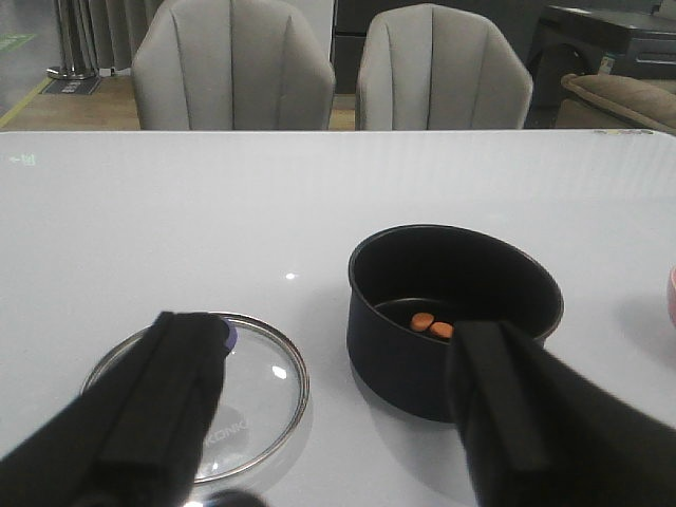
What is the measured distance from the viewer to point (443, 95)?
4.641 feet

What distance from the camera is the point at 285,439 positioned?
36.7 cm

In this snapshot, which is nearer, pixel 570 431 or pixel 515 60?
pixel 570 431

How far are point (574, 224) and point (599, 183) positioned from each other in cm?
17.2

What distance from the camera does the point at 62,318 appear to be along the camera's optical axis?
0.47 meters

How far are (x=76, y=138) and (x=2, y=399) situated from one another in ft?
1.75

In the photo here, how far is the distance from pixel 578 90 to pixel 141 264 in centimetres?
169.3

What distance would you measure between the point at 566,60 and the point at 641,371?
193.3cm

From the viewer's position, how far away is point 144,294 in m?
0.51

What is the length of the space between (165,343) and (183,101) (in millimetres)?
1264

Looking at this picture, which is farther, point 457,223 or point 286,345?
point 457,223

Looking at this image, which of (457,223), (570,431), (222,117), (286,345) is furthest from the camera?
(222,117)

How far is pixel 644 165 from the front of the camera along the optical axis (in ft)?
3.00

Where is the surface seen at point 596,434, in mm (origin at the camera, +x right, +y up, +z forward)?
(34, -27, 70)

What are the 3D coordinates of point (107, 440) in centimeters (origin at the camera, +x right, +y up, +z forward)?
(-3.4, -3.1, 7.6)

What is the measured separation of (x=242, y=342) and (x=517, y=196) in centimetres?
48.7

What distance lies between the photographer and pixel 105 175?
72.0 centimetres

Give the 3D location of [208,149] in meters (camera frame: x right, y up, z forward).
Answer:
(-0.209, 0.129, 0.832)

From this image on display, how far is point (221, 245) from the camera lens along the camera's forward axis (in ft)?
1.95

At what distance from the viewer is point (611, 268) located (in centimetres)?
61.1

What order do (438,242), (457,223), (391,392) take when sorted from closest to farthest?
(391,392)
(438,242)
(457,223)

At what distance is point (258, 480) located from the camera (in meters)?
0.35

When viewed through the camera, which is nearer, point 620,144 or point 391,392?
point 391,392
